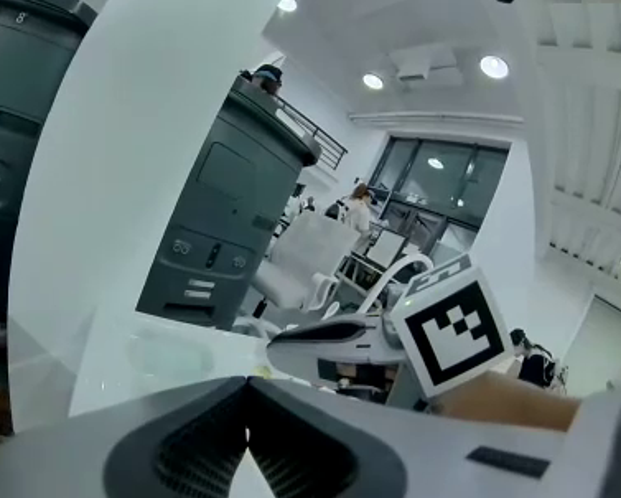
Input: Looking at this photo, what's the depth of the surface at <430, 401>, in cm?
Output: 16.0 cm.
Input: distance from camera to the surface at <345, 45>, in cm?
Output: 482.1 cm.
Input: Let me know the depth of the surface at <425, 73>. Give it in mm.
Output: 4391 mm.
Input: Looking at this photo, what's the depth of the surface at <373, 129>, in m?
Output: 7.099 m.
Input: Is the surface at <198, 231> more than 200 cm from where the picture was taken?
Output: No.
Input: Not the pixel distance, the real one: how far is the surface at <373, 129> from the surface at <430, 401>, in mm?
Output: 8015 mm.
